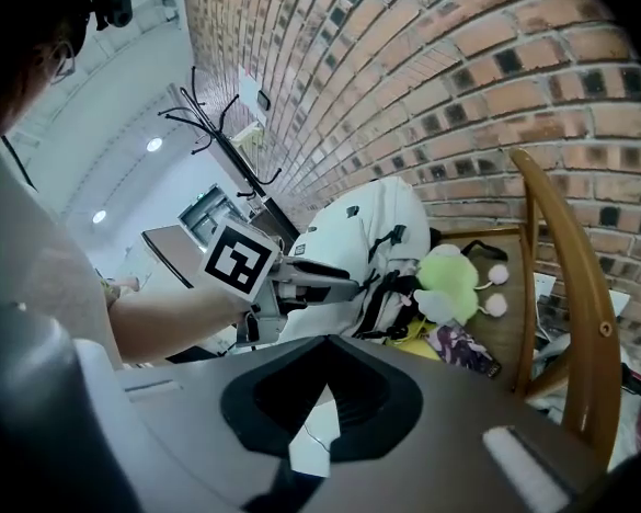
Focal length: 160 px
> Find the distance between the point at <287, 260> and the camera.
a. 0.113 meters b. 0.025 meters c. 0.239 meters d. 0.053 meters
c
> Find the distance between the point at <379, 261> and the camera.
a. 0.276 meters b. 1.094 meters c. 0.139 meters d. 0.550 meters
a
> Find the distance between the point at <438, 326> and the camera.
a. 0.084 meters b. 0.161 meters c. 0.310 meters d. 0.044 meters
b
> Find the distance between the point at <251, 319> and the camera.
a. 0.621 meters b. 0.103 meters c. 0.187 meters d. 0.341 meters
c
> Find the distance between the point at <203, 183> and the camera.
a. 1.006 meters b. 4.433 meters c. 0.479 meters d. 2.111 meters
b
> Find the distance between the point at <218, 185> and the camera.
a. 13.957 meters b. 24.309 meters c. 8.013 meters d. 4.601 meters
d
